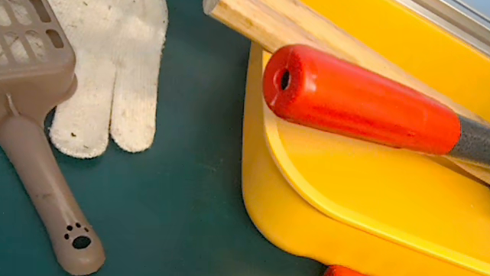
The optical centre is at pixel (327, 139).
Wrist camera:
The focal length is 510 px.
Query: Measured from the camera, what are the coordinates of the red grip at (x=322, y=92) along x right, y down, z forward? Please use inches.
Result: (0.0, -1.7, 10.3)
